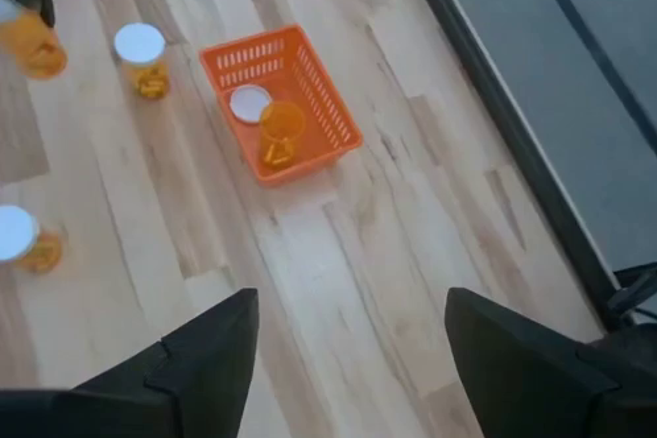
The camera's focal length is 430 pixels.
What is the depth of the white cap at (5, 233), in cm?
35.0
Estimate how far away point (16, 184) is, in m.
0.406
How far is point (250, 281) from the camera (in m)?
0.414
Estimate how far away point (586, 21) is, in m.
1.832
